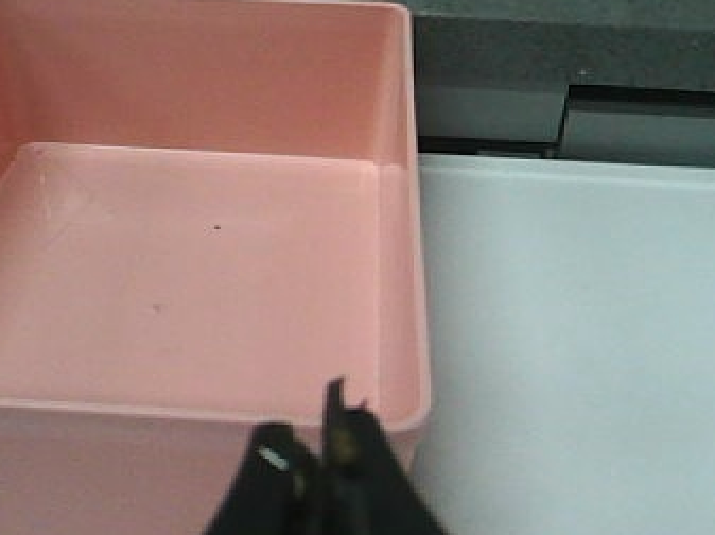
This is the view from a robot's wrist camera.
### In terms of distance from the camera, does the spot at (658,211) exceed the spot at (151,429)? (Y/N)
Y

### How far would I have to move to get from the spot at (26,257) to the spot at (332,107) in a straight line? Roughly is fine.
8 in

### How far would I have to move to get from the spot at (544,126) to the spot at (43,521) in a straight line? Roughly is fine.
16 in

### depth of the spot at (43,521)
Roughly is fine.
15 in

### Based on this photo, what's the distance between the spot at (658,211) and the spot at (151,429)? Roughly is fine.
15 in

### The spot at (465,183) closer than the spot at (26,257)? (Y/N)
N

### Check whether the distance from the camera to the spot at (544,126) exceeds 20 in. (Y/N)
Y

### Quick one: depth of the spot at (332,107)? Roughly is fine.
24 in

